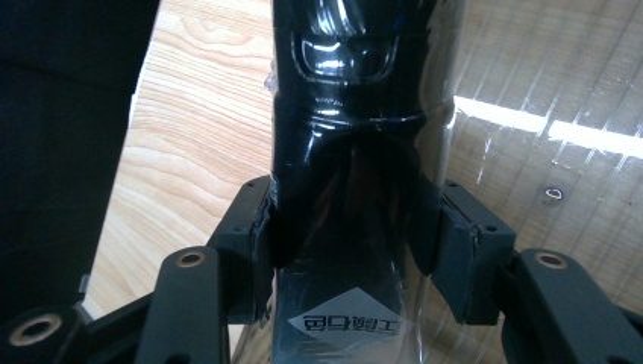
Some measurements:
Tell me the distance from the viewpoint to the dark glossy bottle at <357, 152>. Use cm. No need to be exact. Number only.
7
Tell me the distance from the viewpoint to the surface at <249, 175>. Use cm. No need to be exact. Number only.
22
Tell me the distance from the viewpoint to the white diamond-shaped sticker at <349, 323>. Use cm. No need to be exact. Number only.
8
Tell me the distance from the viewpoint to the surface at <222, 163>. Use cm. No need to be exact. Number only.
23
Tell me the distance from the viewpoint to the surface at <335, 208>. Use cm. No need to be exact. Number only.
7
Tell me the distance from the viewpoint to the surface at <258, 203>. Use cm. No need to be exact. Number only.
8
